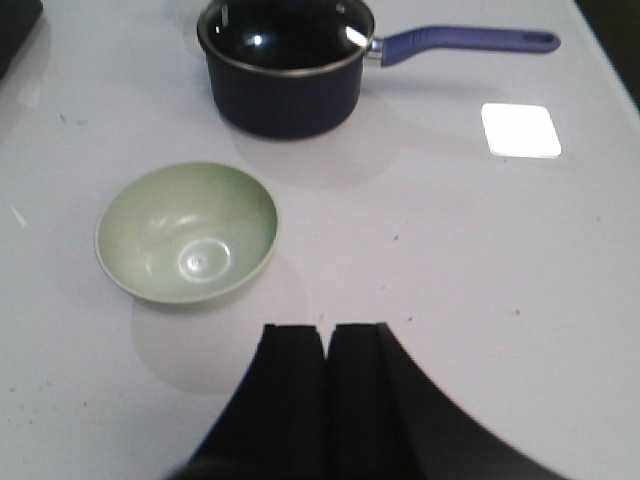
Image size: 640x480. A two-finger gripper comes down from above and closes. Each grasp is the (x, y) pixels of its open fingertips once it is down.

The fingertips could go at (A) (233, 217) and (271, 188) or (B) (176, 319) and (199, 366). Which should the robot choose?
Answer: A

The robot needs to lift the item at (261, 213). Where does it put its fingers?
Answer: [[89, 268], [135, 257]]

